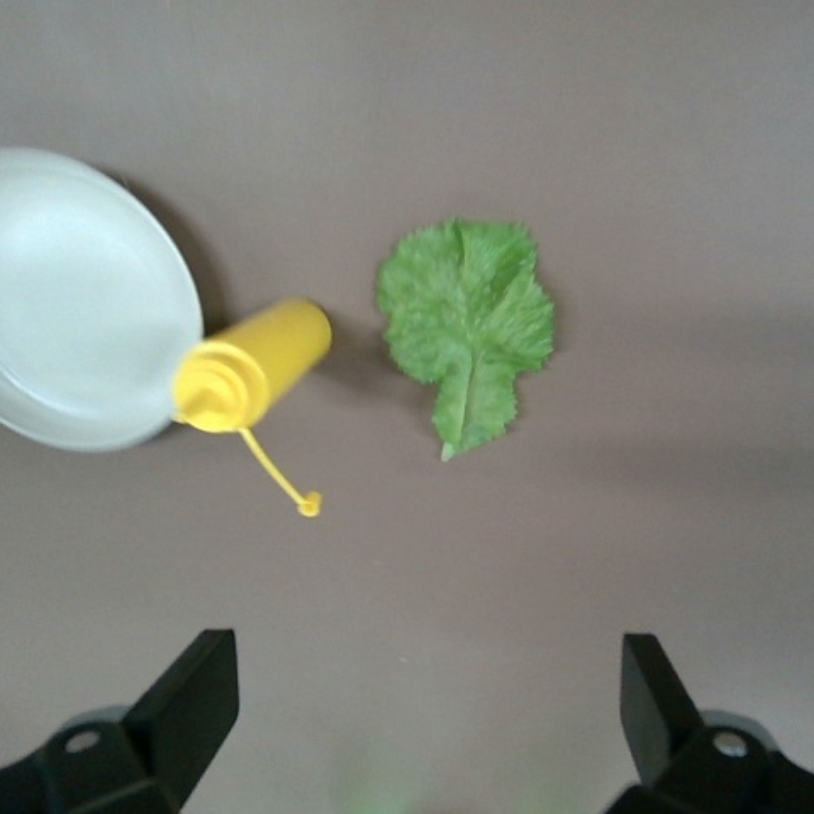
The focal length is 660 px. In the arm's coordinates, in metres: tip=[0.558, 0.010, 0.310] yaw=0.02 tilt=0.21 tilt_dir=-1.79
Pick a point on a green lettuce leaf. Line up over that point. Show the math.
Green lettuce leaf: pixel (468, 312)
Going straight down, the gripper lands at: (479, 361)
Gap right in the image ~ -0.006 m
Gap up in the image ~ 0.032 m
Image right, in the arm's axes = (cos(yaw), sin(yaw)) = (cos(0.02), sin(0.02)) = (1.000, 0.020)
Image up, in the arm's axes = (-sin(yaw), cos(yaw)) = (-0.020, 1.000)
Move = gap right * image right + gap up * image up = -0.006 * (1.000, 0.020) + 0.032 * (-0.020, 1.000) = (-0.007, 0.032) m
New position = tip + move = (0.558, 0.010) + (-0.007, 0.032) = (0.551, 0.042) m
Length of the move = sqrt((-0.007)**2 + 0.032**2) = 0.033 m
Already lined up (within 0.02 m)? 0.033 >= 0.02, so no
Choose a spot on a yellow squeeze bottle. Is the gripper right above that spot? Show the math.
Yellow squeeze bottle: pixel (239, 372)
Going straight down, the gripper lands at: (479, 361)
Gap right in the image ~ -0.113 m
Gap up in the image ~ 0.025 m
Image right, in the arm's axes = (cos(yaw), sin(yaw)) = (cos(0.02), sin(0.02)) = (1.000, 0.020)
Image up, in the arm's axes = (-sin(yaw), cos(yaw)) = (-0.020, 1.000)
Move = gap right * image right + gap up * image up = -0.113 * (1.000, 0.020) + 0.025 * (-0.020, 1.000) = (-0.114, 0.023) m
New position = tip + move = (0.558, 0.010) + (-0.114, 0.023) = (0.444, 0.033) m
Length of the move = sqrt((-0.114)**2 + 0.023**2) = 0.116 m
Lined up (within 0.02 m)? 0.116 >= 0.02, so no
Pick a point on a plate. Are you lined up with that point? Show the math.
Plate: pixel (65, 304)
Going straight down, the gripper lands at: (479, 361)
Gap right in the image ~ -0.291 m
Gap up in the image ~ 0.037 m
Image right, in the arm's axes = (cos(yaw), sin(yaw)) = (cos(0.02), sin(0.02)) = (1.000, 0.020)
Image up, in the arm's axes = (-sin(yaw), cos(yaw)) = (-0.020, 1.000)
Move = gap right * image right + gap up * image up = -0.291 * (1.000, 0.020) + 0.037 * (-0.020, 1.000) = (-0.292, 0.031) m
New position = tip + move = (0.558, 0.010) + (-0.292, 0.031) = (0.266, 0.041) m
Length of the move = sqrt((-0.292)**2 + 0.031**2) = 0.294 m
Lined up (within 0.02 m)? 0.294 >= 0.02, so no
